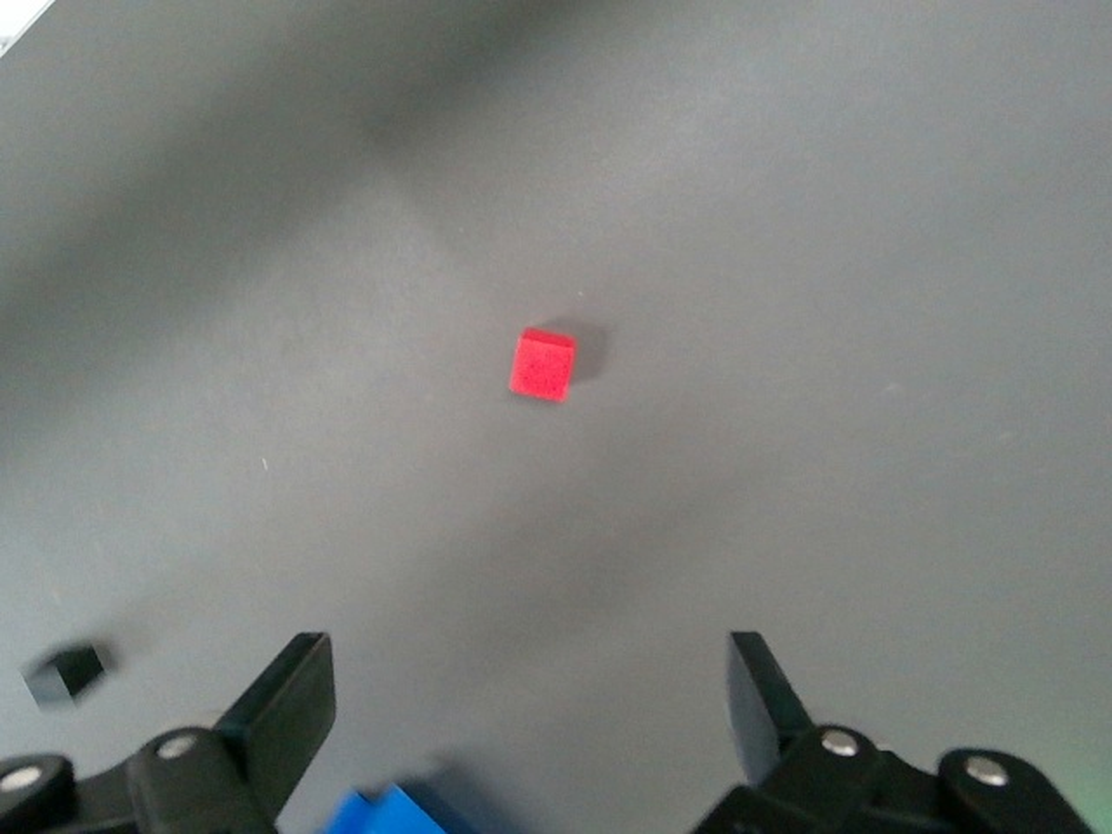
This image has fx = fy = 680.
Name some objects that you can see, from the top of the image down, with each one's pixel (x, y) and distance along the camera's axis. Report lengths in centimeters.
1. red cube: [542, 364]; 42.4 cm
2. black cube: [65, 675]; 55.1 cm

